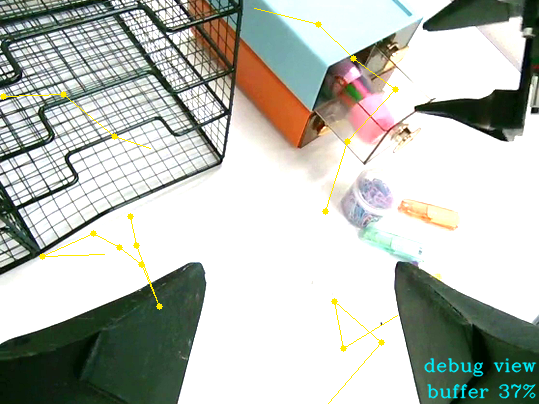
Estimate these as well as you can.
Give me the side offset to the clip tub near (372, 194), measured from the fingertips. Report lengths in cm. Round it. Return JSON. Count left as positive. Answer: {"left_cm": -8}
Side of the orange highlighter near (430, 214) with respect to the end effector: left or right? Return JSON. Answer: {"result": "right"}
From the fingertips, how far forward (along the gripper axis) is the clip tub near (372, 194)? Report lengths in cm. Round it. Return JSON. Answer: {"result_cm": 23}
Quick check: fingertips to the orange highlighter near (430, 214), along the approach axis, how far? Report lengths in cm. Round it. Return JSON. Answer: {"result_cm": 25}
